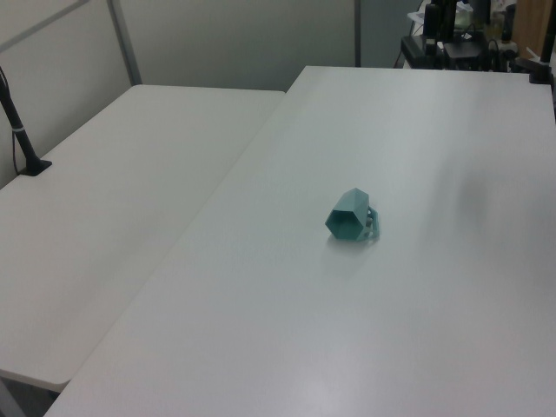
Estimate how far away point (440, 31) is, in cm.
114.6
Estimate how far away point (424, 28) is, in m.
1.045
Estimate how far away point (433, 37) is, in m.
1.066
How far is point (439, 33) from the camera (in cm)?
115.0
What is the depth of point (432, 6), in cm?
102.2
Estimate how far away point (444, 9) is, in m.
1.056
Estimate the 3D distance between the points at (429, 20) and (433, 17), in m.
0.008
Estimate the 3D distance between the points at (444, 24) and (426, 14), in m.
0.125
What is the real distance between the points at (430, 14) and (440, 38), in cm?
13.9
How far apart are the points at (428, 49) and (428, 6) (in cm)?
9.0
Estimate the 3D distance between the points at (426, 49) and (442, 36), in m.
0.100
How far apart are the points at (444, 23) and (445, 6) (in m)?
0.084
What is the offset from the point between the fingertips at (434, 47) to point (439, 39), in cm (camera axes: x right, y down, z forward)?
1.8, -2.6, 3.0
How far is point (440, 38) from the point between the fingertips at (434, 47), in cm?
4.4
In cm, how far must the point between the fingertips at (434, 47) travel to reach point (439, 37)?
4.4
